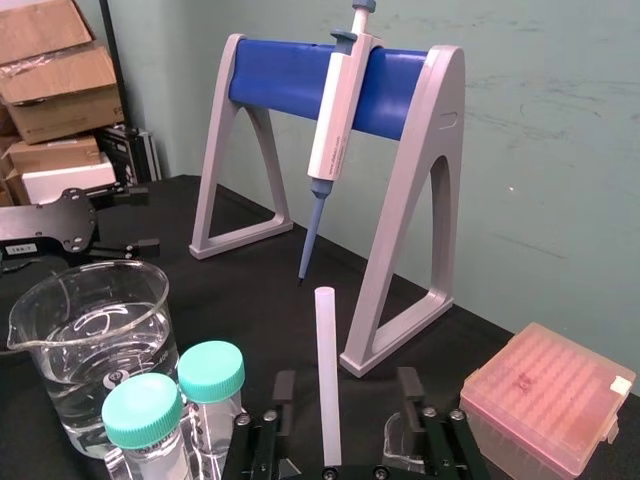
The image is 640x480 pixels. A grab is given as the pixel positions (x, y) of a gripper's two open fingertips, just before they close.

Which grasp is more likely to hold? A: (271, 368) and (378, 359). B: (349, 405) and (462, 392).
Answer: A

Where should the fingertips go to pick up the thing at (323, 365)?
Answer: [[287, 375], [368, 363]]

